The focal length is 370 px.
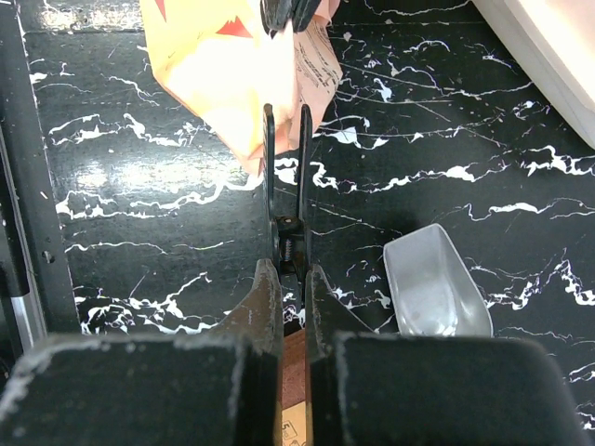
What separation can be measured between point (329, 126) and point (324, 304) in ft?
0.786

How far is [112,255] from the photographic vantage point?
1.057ft

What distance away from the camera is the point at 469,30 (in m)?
0.305

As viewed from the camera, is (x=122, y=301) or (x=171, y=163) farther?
(x=122, y=301)

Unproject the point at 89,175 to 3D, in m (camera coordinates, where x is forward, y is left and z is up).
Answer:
(0.306, 0.179, 0.044)

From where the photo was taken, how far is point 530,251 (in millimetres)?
352

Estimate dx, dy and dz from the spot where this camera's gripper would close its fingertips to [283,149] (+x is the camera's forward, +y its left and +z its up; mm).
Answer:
(43, 8, 60)

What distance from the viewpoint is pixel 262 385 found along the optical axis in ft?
0.212

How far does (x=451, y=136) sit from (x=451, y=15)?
0.099 metres

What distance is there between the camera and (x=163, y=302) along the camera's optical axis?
335 millimetres

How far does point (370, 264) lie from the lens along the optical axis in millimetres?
342

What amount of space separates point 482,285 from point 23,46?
0.449 metres

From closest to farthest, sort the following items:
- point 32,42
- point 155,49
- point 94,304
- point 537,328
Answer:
1. point 155,49
2. point 32,42
3. point 94,304
4. point 537,328

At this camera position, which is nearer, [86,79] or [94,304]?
[86,79]

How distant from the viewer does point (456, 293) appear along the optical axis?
34.3 centimetres

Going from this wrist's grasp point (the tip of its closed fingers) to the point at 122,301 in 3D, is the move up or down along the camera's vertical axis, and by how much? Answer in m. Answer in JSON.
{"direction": "down", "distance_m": 0.049}

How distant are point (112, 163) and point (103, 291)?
0.116 m

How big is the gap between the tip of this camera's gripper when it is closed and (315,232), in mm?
184

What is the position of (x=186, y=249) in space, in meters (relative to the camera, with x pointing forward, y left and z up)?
(0.326, 0.103, -0.020)

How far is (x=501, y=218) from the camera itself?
0.343m

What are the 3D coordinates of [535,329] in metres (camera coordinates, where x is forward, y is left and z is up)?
(0.371, -0.241, -0.105)

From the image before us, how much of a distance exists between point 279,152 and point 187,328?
22.0cm

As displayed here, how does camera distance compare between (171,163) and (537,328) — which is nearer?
(171,163)

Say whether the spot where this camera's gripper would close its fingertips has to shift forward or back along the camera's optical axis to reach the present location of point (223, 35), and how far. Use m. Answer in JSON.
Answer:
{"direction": "forward", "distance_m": 0.037}

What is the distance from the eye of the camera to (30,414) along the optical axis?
3.0 cm

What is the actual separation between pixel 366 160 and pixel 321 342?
0.266 m

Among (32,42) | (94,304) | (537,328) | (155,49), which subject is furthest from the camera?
(537,328)
